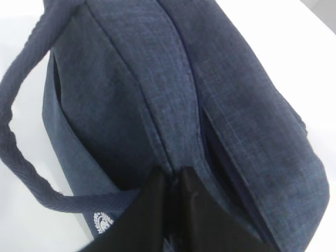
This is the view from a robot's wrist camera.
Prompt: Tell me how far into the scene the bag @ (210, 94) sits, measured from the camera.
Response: 12 cm

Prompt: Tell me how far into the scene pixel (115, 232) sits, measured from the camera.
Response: 7 cm

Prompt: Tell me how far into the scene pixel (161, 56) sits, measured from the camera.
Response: 10 cm

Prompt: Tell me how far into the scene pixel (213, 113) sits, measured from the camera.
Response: 11 cm

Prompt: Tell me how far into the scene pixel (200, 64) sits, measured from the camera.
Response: 12 cm

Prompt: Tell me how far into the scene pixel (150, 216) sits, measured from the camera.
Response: 8 cm

